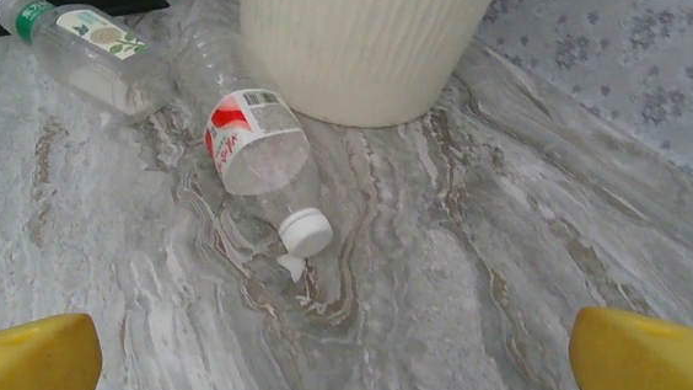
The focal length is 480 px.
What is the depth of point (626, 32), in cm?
53.0
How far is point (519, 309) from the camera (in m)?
0.34
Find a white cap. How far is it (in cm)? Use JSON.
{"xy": [306, 231], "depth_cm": 29.7}
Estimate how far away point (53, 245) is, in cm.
30.5
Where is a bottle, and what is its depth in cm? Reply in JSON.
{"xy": [92, 54], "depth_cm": 35.8}
